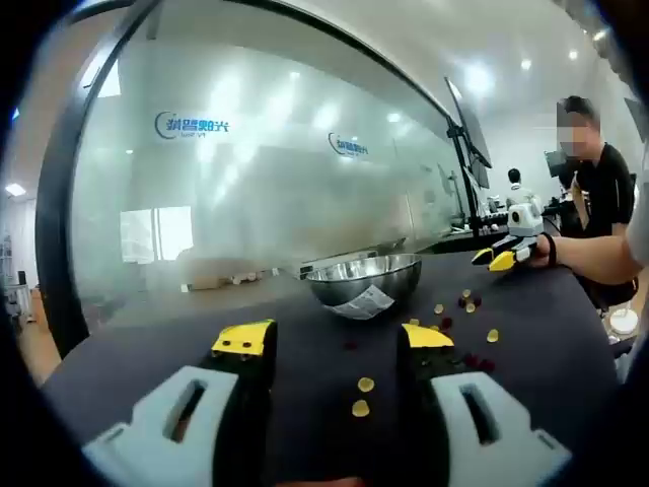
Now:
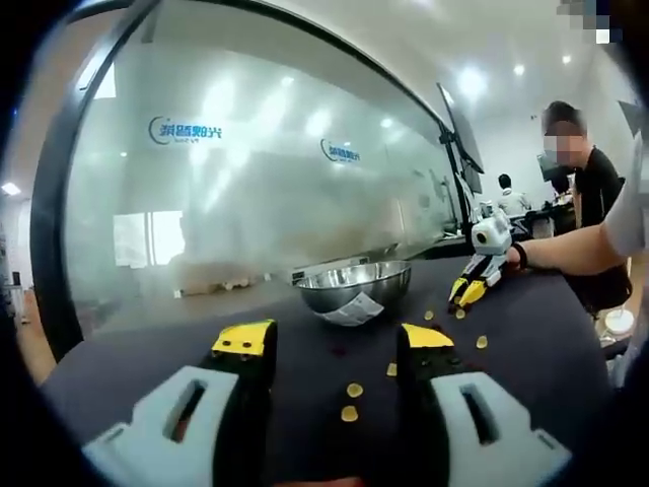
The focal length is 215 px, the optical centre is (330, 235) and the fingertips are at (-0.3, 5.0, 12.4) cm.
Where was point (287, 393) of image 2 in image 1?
[290, 390]
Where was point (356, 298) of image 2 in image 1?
[366, 291]
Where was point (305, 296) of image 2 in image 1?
[315, 289]
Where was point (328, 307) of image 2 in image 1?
[337, 300]
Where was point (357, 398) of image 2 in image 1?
[369, 392]
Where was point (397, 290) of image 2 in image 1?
[407, 283]
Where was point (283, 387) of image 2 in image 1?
[286, 385]
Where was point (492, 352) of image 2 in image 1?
[503, 346]
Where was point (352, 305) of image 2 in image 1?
[363, 298]
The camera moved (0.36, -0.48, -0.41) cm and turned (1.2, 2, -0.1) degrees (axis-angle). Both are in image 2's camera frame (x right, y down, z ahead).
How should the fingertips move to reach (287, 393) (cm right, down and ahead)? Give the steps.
In image 1: (290, 390)
Lens distortion: too large to triangulate
Estimated depth ≈ 18.3 cm
Right of the camera ≈ -4.7 cm
Down from the camera ≈ 17.2 cm
From the fingertips = (right, down, depth) - fingertips = (-4.7, 17.2, 18.3) - (-0.3, 5.0, 12.4) = (-4.4, 12.2, 5.9) cm
Between the fingers? no
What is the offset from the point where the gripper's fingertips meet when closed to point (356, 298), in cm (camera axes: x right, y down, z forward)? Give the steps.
In image 1: (366, 291)
Lens distortion: small
Without the rotation = (366, 291) rotated by (-1.2, -2, 0.1) degrees = (358, 296)
Disparity in x = 358 - 356 = 2 px, too small to triangulate
Estimated depth ≈ 28.3 cm
Right of the camera ≈ 3.6 cm
Down from the camera ≈ 8.7 cm
From the fingertips = (right, down, depth) - fingertips = (3.6, 8.7, 28.3) - (-0.3, 5.0, 12.4) = (3.9, 3.7, 15.9) cm
Between the fingers? no
